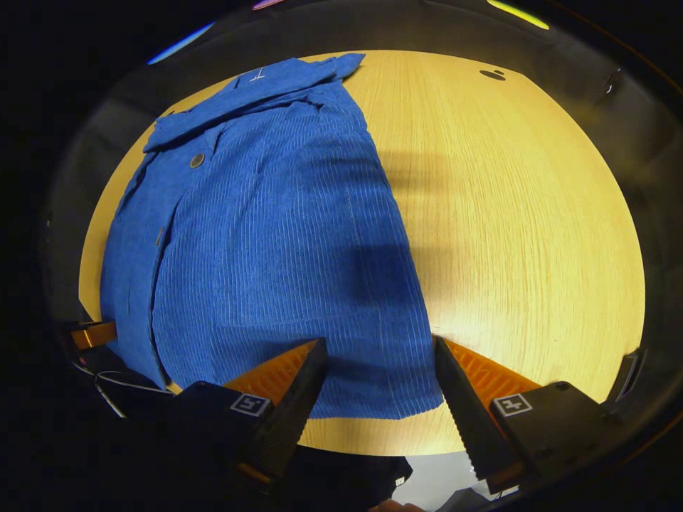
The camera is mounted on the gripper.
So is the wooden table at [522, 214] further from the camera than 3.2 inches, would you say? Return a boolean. true
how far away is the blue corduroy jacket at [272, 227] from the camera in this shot 6.5 inches
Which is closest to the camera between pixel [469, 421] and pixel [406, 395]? pixel [469, 421]
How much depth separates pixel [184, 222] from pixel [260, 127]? 1.4 inches
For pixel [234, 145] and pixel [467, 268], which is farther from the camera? pixel [234, 145]
